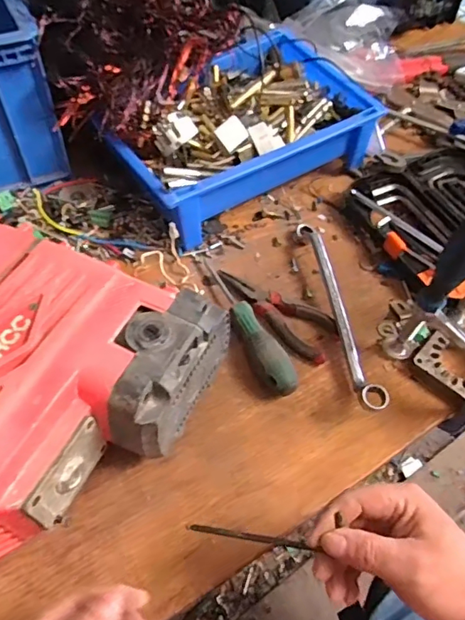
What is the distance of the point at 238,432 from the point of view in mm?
461

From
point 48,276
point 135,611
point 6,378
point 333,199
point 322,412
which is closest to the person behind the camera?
point 135,611

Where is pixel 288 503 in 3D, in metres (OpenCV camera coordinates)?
(0.049, 0.168, 0.427)

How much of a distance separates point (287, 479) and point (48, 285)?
26.1 cm

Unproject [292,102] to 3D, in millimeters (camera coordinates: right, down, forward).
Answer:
(74, -255, 623)

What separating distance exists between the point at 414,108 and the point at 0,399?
2.277 ft

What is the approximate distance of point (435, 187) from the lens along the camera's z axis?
0.646m

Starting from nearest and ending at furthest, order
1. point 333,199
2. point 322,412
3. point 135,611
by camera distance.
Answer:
1. point 135,611
2. point 322,412
3. point 333,199

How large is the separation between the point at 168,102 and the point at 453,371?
17.82 inches

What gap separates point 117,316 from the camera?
396 millimetres

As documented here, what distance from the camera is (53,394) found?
13.98 inches

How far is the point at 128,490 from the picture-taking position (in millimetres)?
425

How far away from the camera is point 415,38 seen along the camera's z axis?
94.8cm

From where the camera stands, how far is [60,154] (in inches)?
24.86

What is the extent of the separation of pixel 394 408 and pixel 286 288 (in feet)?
0.590

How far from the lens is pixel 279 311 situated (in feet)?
1.764

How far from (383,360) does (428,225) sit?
0.201 meters

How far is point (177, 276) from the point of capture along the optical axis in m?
0.579

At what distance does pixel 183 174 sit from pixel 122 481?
328 mm

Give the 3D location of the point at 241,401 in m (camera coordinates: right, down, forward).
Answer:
(0.009, 0.089, 0.480)

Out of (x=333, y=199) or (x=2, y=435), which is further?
(x=333, y=199)

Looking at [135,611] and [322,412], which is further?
[322,412]

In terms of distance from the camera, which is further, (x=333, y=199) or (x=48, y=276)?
(x=333, y=199)
